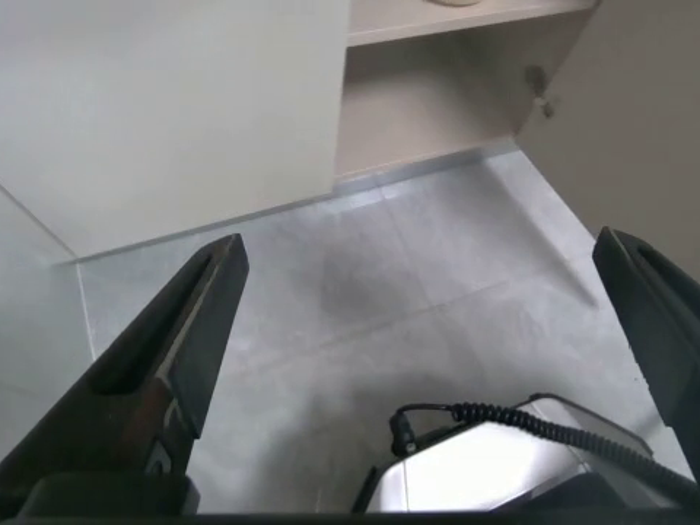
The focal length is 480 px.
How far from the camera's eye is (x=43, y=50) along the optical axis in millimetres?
413

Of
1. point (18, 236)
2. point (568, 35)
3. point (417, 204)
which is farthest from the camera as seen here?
point (417, 204)

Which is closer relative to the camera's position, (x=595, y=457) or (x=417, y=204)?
(x=595, y=457)

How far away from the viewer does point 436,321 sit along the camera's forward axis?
0.849m

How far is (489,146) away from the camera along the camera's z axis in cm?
91.2

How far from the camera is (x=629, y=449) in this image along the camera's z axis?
1.780 ft

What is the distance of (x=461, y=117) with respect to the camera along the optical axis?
902mm

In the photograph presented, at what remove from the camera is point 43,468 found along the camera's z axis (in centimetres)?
7.3

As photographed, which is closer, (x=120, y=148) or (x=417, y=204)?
(x=120, y=148)

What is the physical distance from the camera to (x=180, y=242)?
843 millimetres

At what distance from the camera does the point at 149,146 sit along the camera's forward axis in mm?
553

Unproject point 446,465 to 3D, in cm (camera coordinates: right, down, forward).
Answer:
(10.9, 22.8, 52.2)

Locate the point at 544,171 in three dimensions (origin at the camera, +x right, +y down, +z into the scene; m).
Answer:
(0.370, -0.173, 0.877)

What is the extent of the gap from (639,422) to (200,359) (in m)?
0.948

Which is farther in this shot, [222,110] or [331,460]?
[331,460]

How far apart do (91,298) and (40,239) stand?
0.578 ft

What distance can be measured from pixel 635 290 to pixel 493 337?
30.58 inches

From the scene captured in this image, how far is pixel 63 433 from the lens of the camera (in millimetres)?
78

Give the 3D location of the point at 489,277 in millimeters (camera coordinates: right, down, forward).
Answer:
(268, 29, 896)

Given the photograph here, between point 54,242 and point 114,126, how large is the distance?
0.221 meters

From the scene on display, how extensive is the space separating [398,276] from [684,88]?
520mm

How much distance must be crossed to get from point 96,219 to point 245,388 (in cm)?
33.0

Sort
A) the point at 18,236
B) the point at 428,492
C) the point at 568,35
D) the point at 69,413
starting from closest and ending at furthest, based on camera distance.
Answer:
the point at 69,413, the point at 428,492, the point at 18,236, the point at 568,35
